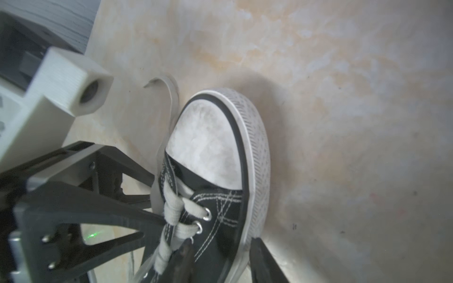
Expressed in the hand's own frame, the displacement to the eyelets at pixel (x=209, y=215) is 1.0 centimetres left, 0.7 centimetres up and 1.1 centimetres forward.
